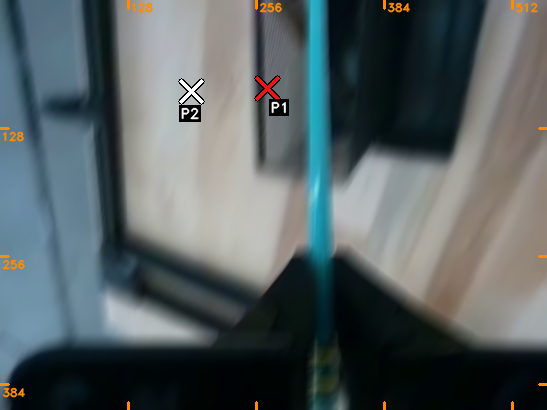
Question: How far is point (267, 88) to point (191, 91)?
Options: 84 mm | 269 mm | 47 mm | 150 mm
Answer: 150 mm

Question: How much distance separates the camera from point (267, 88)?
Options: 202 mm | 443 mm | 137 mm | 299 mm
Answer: 202 mm

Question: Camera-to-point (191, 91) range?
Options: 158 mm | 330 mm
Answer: 330 mm

